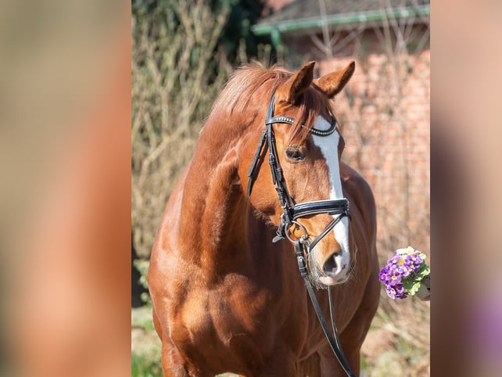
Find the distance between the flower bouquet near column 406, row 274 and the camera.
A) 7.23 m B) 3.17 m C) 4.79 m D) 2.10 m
B)
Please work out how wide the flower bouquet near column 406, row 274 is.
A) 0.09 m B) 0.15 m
B)
